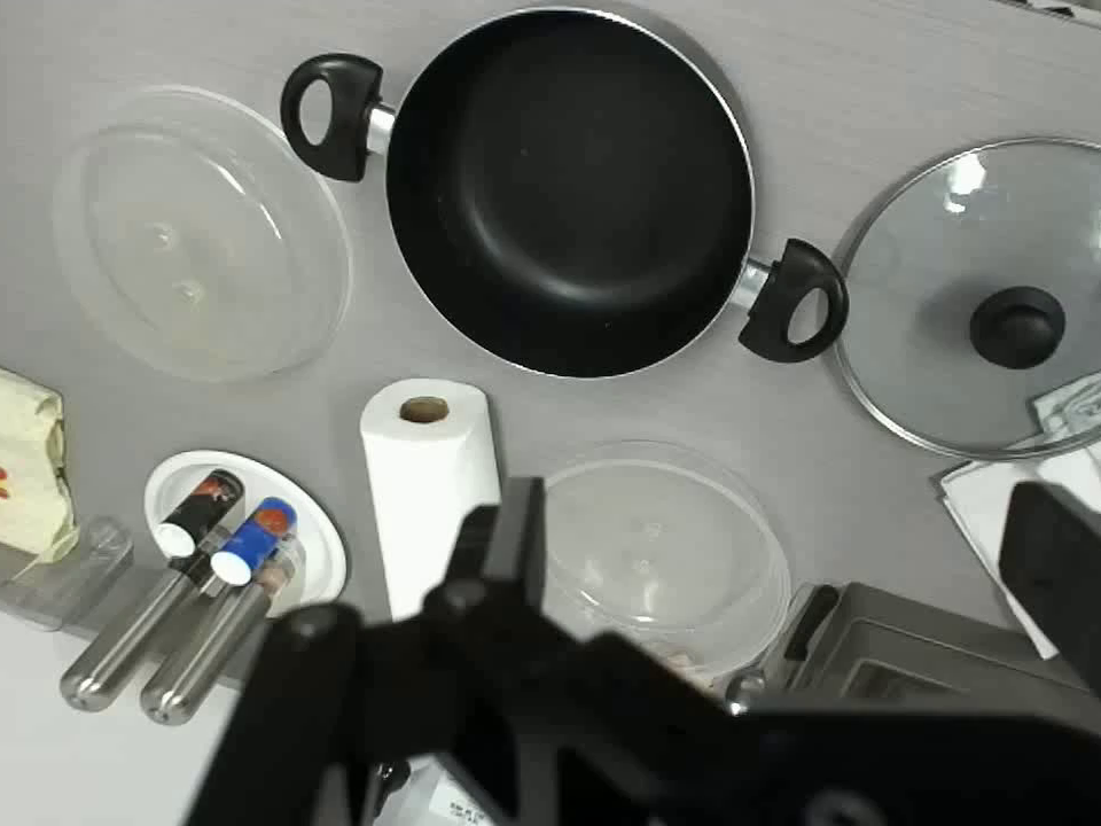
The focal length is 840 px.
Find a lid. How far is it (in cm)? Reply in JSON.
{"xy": [1028, 265], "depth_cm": 60.4}
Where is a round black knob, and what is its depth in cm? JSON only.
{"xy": [1017, 322], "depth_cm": 56.7}
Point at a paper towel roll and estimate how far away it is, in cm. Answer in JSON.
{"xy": [426, 417], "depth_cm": 74.7}
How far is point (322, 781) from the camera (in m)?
0.084
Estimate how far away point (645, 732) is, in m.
0.085
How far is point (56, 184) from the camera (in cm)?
70.9
